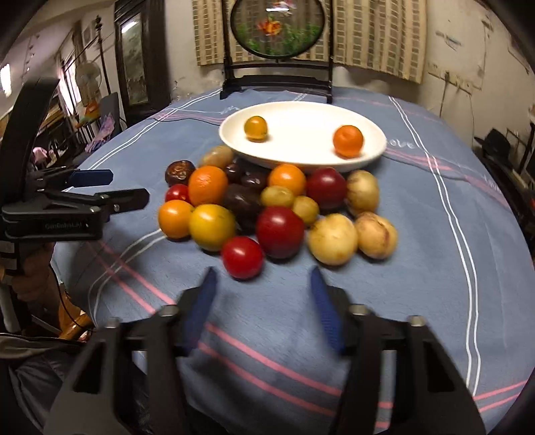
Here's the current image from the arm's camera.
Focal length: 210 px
(1) Tell me the width of the yellow-orange fruit in the real world. Tell me briefly.
Solution: Somewhere near 1.5 inches.
(2) Kindly provide the distance between the yellow-orange fruit at (x=256, y=128) and the small orange at (x=348, y=141). Tell me briefly.
Solution: About 5.3 inches apart.
(3) Which one is more distant from the lens: the small orange or the yellow-orange fruit? Tell me briefly.
Solution: The yellow-orange fruit is further.
